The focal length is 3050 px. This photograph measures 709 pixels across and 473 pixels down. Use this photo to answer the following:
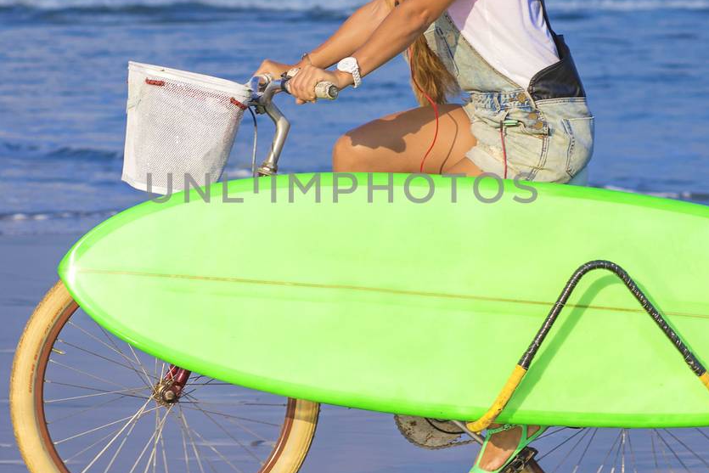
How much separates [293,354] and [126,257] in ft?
1.58

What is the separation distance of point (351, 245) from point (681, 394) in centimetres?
94

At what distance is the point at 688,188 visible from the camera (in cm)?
1935

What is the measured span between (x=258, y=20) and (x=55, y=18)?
2890mm

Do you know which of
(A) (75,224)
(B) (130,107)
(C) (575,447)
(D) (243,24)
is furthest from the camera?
(D) (243,24)

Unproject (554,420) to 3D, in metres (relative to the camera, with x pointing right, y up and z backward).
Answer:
(0.50, -0.46, -7.67)

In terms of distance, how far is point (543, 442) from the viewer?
916 cm

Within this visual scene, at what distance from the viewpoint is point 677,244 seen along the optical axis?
7811mm

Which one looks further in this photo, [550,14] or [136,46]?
[550,14]

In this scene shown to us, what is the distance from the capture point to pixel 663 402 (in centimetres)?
779

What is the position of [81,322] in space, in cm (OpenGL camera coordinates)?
(-114, -36, -1277)

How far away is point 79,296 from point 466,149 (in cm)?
110

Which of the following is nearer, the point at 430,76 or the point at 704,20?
the point at 430,76

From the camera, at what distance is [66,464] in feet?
29.5

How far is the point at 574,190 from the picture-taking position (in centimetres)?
772

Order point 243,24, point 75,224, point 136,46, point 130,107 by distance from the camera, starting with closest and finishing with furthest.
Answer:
point 130,107 < point 75,224 < point 136,46 < point 243,24

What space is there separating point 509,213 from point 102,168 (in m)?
13.1

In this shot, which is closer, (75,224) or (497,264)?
(497,264)

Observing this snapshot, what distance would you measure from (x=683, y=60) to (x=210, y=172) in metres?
24.8

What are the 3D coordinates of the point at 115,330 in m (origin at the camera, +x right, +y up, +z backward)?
(-0.59, -0.23, -7.57)

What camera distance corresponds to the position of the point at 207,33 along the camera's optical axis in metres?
38.5

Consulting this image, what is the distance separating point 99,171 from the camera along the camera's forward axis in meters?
20.3

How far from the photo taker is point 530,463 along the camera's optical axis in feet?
26.2
